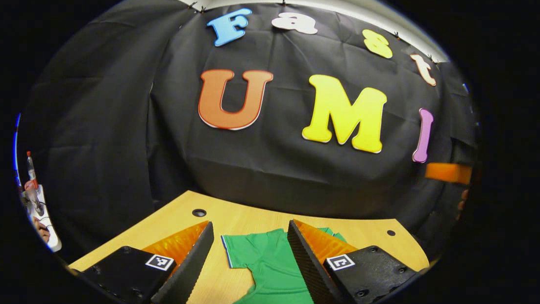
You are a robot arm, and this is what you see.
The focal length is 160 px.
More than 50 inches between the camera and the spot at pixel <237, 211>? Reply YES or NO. NO
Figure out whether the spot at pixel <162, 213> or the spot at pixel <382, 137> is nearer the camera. spot at pixel <162, 213>
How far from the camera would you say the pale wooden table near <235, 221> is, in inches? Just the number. 18.8
